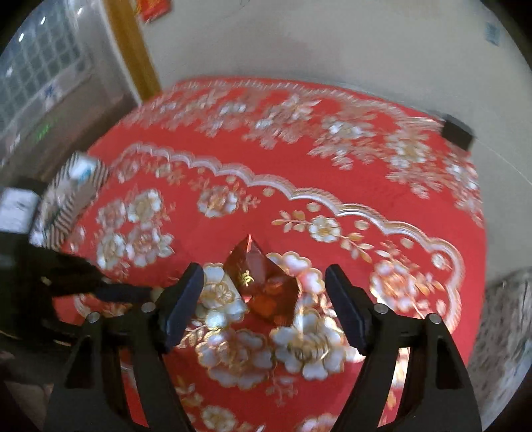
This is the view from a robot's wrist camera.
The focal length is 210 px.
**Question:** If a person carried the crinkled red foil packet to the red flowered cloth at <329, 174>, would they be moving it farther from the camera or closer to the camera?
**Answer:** Farther.

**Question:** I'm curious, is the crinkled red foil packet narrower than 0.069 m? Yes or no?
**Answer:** Yes.

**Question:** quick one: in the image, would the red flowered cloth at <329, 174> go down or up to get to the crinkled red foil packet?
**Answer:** Down.

